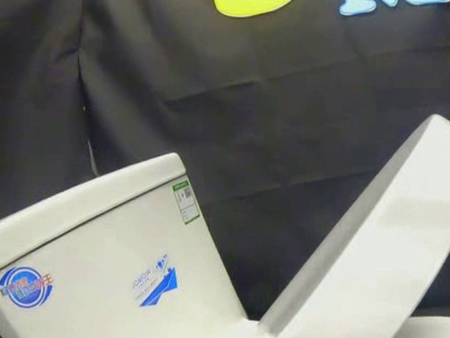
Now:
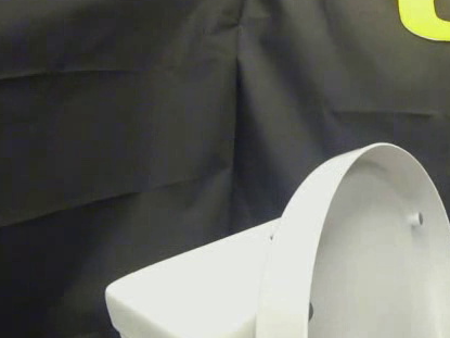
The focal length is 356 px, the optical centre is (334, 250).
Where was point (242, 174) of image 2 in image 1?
hidden
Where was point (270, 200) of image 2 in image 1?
hidden
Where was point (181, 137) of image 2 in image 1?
[45, 157]
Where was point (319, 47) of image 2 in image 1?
[146, 48]
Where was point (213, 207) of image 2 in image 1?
hidden
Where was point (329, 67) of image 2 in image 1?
[157, 64]
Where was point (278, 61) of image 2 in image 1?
[114, 70]
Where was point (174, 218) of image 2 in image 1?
hidden
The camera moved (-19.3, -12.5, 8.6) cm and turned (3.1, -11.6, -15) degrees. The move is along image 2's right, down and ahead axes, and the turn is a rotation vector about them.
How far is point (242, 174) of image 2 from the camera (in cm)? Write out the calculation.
In image 1: hidden, so can't triangulate
Depth ≈ 116.9 cm
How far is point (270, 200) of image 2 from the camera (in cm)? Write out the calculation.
In image 1: hidden, so can't triangulate
Depth ≈ 116.9 cm
